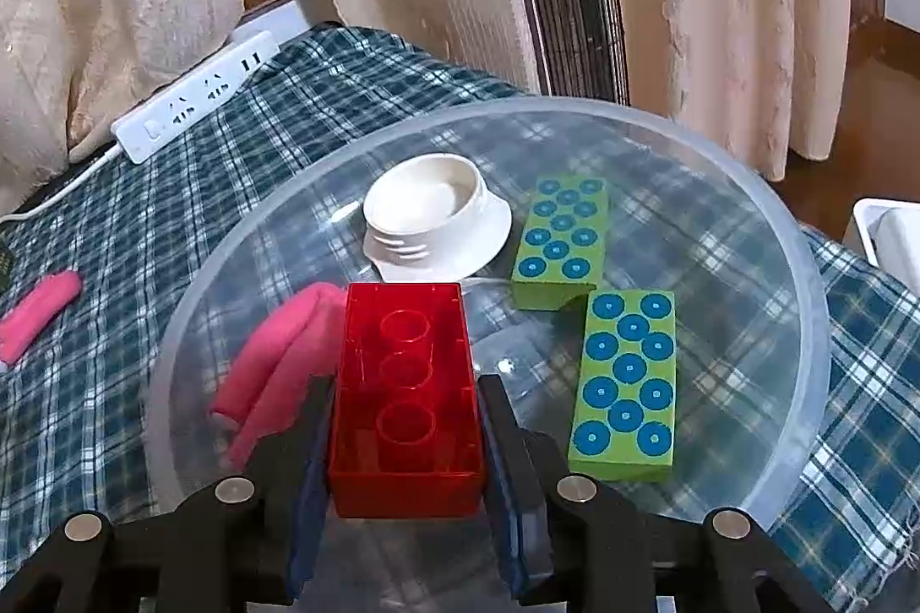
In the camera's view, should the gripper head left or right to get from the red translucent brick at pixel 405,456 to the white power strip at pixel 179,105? Left.
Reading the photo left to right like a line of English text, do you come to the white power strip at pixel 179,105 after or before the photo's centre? Before.
